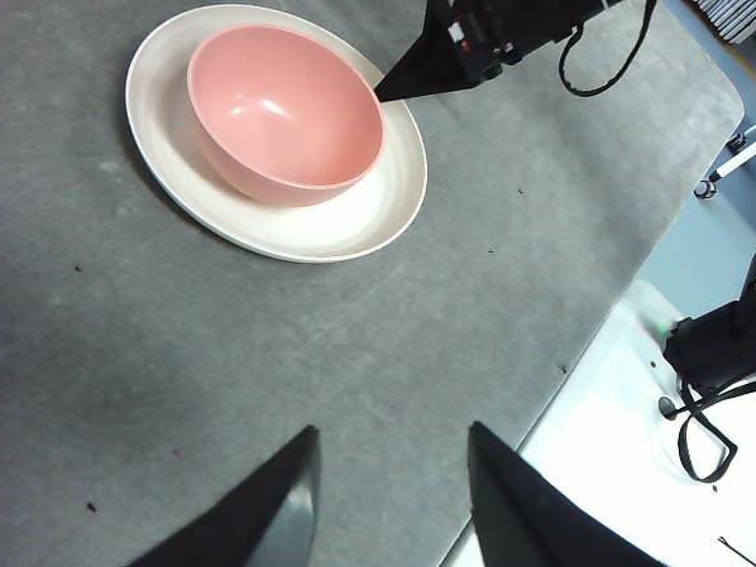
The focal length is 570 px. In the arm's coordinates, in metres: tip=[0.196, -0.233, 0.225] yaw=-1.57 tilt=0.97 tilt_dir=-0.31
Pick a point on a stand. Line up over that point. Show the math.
Stand: pixel (728, 365)
Spot straight below the gripper: (230, 561)
Offset right in the picture ≈ 0.369 m
Offset up in the picture ≈ 0.161 m
Picture right, in the arm's axes = (cos(yaw), sin(yaw)) = (cos(-1.57), sin(-1.57)) = (0.001, -1.000)
Picture up, in the arm's axes = (-sin(yaw), cos(yaw)) = (1.000, 0.001)
Move = offset right × picture right + offset up × picture up = 0.369 × (0.001, -1.000) + 0.161 × (1.000, 0.001) = (0.161, -0.369) m
New position = tip + move = (0.196, -0.233) + (0.161, -0.369) = (0.357, -0.602) m
Distance to move = √(0.161² + (-0.369)²) = 0.403 m
Already lined up (within 0.02 m)? 0.403 ≥ 0.02, so no
